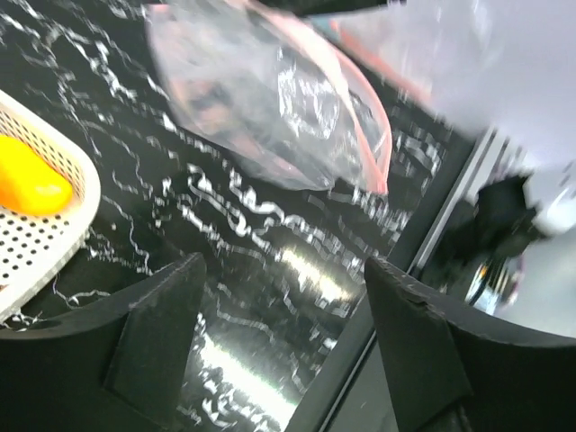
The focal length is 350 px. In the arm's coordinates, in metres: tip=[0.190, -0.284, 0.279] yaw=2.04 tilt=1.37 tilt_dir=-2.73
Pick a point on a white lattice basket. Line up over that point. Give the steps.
White lattice basket: pixel (37, 245)
Going straight down, the gripper lands at: (216, 351)
Error right in the picture ≈ -0.200 m
Error up in the picture ≈ 0.095 m
Picture right, in the arm's axes = (cos(yaw), sin(yaw)) = (cos(2.04), sin(2.04)) = (-0.452, 0.892)
Picture up, in the arm's axes = (-sin(yaw), cos(yaw)) = (-0.892, -0.452)
Move = error right · picture right + error up · picture up = -0.200 · (-0.452, 0.892) + 0.095 · (-0.892, -0.452) = (0.006, -0.221) m
Goal = tip + move = (0.190, -0.284) + (0.006, -0.221) = (0.196, -0.505) m
Length of the move = √(0.006² + (-0.221)²) = 0.221 m
Lined up to begin with (within 0.02 m)? 0.221 ≥ 0.02, so no
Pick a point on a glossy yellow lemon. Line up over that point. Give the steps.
Glossy yellow lemon: pixel (32, 189)
Going straight down, the gripper lands at: (216, 351)
Error right in the picture ≈ -0.201 m
Error up in the picture ≈ 0.133 m
Picture right, in the arm's axes = (cos(yaw), sin(yaw)) = (cos(2.04), sin(2.04)) = (-0.452, 0.892)
Picture up, in the arm's axes = (-sin(yaw), cos(yaw)) = (-0.892, -0.452)
Move = error right · picture right + error up · picture up = -0.201 · (-0.452, 0.892) + 0.133 · (-0.892, -0.452) = (-0.028, -0.239) m
Goal = tip + move = (0.190, -0.284) + (-0.028, -0.239) = (0.162, -0.523) m
Length of the move = √((-0.028)² + (-0.239)²) = 0.241 m
Lined up to begin with (within 0.02 m)? 0.241 ≥ 0.02, so no
